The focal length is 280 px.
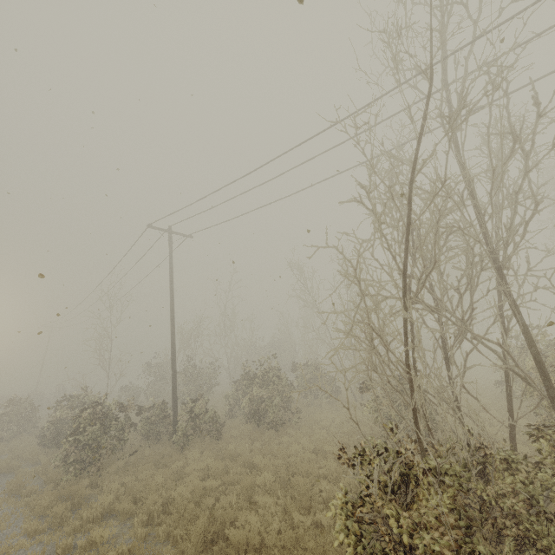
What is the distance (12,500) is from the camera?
10289 millimetres

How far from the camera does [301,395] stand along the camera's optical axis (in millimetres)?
20406

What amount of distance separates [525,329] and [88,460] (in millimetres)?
15969

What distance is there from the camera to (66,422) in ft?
55.1

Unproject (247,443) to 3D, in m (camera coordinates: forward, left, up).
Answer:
(13.25, 1.43, -7.93)

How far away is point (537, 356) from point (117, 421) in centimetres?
1571

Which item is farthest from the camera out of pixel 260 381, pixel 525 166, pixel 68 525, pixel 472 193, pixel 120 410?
pixel 260 381

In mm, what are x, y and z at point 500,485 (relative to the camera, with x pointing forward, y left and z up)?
(4930, -3967, -3690)

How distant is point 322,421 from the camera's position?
14.2 meters

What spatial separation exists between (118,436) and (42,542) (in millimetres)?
5068

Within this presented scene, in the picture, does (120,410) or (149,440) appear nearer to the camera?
(120,410)

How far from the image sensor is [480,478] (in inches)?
216

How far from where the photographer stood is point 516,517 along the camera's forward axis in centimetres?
488

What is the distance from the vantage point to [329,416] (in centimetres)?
1516

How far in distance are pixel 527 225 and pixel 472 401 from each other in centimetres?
1229

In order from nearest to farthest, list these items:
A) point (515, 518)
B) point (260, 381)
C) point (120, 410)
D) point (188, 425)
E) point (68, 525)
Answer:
point (515, 518), point (68, 525), point (120, 410), point (188, 425), point (260, 381)

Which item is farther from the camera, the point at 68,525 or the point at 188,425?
the point at 188,425

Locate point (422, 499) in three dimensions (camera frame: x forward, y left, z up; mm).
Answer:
(4414, -2310, -3524)

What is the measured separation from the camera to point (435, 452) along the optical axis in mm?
5246

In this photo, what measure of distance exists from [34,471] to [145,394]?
1354cm

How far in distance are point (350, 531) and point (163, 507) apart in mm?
6998

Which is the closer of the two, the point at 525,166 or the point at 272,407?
the point at 525,166

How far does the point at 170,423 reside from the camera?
15.1 metres
